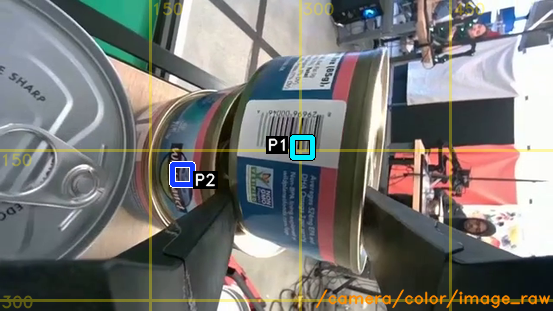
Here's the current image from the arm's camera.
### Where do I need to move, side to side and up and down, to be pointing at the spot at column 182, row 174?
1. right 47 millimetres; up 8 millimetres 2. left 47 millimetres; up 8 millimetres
2

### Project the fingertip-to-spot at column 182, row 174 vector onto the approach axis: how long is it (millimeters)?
8 millimetres

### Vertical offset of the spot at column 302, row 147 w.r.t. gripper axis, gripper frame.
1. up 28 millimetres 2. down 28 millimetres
1

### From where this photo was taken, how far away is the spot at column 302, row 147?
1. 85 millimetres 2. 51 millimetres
1

